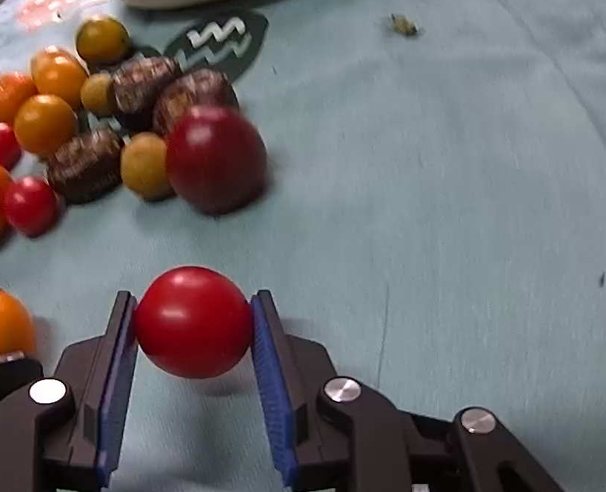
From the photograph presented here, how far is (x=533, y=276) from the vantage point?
4.86 inches

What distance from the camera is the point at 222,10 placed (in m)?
0.280

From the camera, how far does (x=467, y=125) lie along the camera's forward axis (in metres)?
0.163

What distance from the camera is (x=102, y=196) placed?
0.660 feet

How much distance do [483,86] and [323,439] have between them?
154 mm

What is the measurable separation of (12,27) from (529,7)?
0.543 meters

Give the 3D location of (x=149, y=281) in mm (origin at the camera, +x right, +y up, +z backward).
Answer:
(-57, -14, -163)

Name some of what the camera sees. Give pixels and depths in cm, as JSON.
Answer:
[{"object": "red tomato", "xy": [192, 333], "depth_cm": 11.0}]

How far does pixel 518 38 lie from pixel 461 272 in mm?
124

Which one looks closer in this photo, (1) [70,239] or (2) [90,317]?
(2) [90,317]

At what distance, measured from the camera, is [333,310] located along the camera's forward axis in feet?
0.452

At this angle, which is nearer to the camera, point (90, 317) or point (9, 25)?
point (90, 317)

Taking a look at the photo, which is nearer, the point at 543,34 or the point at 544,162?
the point at 544,162

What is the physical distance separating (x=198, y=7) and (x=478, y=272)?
10.73 inches

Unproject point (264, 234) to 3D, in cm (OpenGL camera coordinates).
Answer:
(-1.4, 0.4, -16.2)

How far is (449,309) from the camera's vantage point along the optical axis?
127 millimetres

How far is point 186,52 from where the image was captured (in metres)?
0.261

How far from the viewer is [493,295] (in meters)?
0.125
